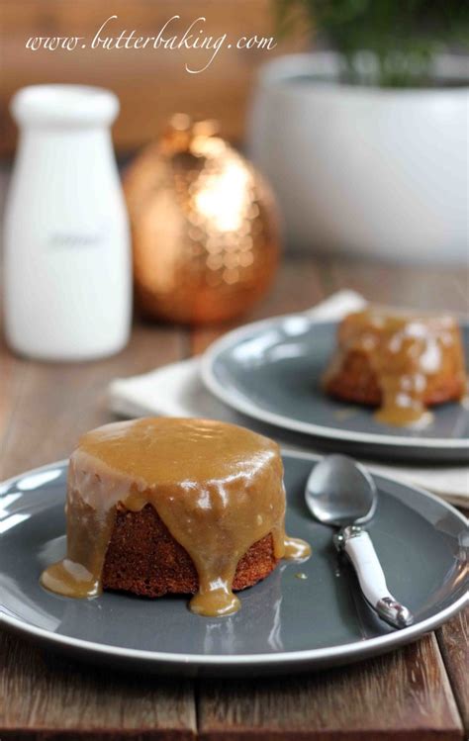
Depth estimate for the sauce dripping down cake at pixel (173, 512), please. 580mm
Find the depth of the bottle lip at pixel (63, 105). 866mm
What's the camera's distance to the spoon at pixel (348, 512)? 643mm
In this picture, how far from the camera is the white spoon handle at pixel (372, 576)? 583mm
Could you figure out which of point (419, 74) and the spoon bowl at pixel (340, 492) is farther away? Point (419, 74)
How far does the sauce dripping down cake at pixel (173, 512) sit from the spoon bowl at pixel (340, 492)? 94mm
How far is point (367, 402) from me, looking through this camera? 810mm
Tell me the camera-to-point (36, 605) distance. 570mm
